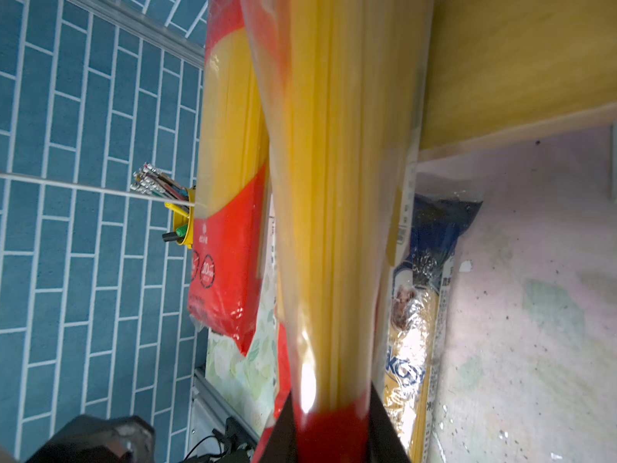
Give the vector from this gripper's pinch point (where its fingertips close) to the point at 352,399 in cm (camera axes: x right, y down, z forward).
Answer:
(0.2, -2.1, -4.1)

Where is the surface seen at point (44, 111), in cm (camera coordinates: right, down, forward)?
(-46.9, -20.0, 50.4)

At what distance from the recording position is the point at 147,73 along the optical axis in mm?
604

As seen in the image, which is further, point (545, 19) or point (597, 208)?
point (597, 208)

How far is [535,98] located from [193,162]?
2.289 ft

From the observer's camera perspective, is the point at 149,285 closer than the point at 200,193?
No

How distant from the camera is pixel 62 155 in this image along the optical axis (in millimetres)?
517

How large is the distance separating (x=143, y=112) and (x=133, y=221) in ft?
0.731

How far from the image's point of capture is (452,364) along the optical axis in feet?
0.746

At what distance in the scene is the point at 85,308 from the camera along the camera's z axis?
1.756 feet

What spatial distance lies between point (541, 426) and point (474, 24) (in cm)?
24.9

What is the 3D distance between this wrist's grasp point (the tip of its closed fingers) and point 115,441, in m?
0.147

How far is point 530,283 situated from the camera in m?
0.190

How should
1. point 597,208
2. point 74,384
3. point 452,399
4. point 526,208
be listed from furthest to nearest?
1. point 74,384
2. point 452,399
3. point 526,208
4. point 597,208

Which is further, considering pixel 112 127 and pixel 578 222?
pixel 112 127

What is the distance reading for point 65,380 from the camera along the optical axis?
1.695ft

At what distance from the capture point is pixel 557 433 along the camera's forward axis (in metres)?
0.170

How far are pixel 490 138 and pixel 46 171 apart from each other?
2.233 ft

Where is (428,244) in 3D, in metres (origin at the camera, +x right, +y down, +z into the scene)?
(0.105, 0.011, 0.219)

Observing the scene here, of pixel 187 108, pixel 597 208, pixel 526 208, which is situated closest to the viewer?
pixel 597 208

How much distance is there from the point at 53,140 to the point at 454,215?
0.671 meters

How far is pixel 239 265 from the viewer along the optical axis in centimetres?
15.9

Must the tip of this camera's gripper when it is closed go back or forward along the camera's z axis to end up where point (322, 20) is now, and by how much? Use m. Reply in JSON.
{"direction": "back", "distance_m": 0.041}

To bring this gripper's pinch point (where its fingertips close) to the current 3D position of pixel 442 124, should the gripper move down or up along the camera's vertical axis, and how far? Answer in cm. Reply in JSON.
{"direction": "up", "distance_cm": 8.6}

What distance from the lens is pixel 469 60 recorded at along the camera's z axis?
0.078m

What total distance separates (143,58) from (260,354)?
24.84 inches

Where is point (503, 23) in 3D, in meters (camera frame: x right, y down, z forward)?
(0.056, -0.056, 0.073)
